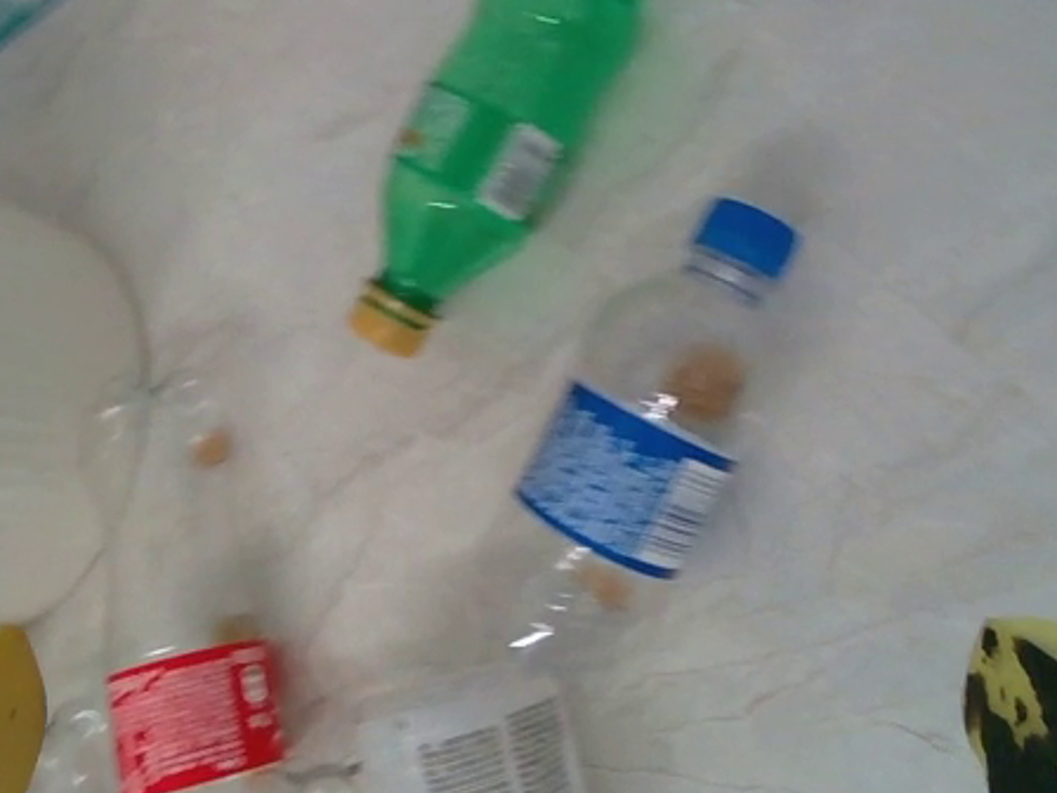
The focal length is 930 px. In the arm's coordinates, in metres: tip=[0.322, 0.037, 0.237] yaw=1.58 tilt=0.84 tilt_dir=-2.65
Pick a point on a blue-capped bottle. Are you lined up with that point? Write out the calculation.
Blue-capped bottle: pixel (626, 477)
Spot straight below the gripper: (837, 600)
Gap right in the image ≈ -0.047 m
Gap up in the image ≈ 0.035 m
Image right, in the arm's axes = (cos(yaw), sin(yaw)) = (cos(1.58), sin(1.58)) = (-0.009, 1.000)
Image up, in the arm's axes = (-sin(yaw), cos(yaw)) = (-1.000, -0.009)
Move = gap right · image right + gap up · image up = -0.047 · (-0.009, 1.000) + 0.035 · (-1.000, -0.009) = (-0.035, -0.047) m
Target = tip + move = (0.322, 0.037) + (-0.035, -0.047) = (0.287, -0.010) m
Distance to move = √((-0.035)² + (-0.047)²) = 0.059 m
Lined up (within 0.02 m)? 0.059 ≥ 0.02, so no
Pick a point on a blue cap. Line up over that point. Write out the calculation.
Blue cap: pixel (737, 230)
Spot straight below the gripper: (837, 600)
Gap right in the image ≈ -0.012 m
Gap up in the image ≈ 0.109 m
Image right, in the arm's axes = (cos(yaw), sin(yaw)) = (cos(1.58), sin(1.58)) = (-0.009, 1.000)
Image up, in the arm's axes = (-sin(yaw), cos(yaw)) = (-1.000, -0.009)
Move = gap right · image right + gap up · image up = -0.012 · (-0.009, 1.000) + 0.109 · (-1.000, -0.009) = (-0.109, -0.013) m
Target = tip + move = (0.322, 0.037) + (-0.109, -0.013) = (0.213, 0.024) m
Distance to move = √((-0.109)² + (-0.013)²) = 0.110 m
Lined up to begin with (within 0.02 m)? 0.110 ≥ 0.02, so no
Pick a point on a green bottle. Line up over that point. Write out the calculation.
Green bottle: pixel (489, 142)
Spot straight below the gripper: (837, 600)
Gap right in the image ≈ -0.090 m
Gap up in the image ≈ 0.151 m
Image right, in the arm's axes = (cos(yaw), sin(yaw)) = (cos(1.58), sin(1.58)) = (-0.009, 1.000)
Image up, in the arm's axes = (-sin(yaw), cos(yaw)) = (-1.000, -0.009)
Move = gap right · image right + gap up · image up = -0.090 · (-0.009, 1.000) + 0.151 · (-1.000, -0.009) = (-0.150, -0.091) m
Target = tip + move = (0.322, 0.037) + (-0.150, -0.091) = (0.172, -0.054) m
Distance to move = √((-0.150)² + (-0.091)²) = 0.175 m
Lined up to begin with (within 0.02 m)? 0.175 ≥ 0.02, so no
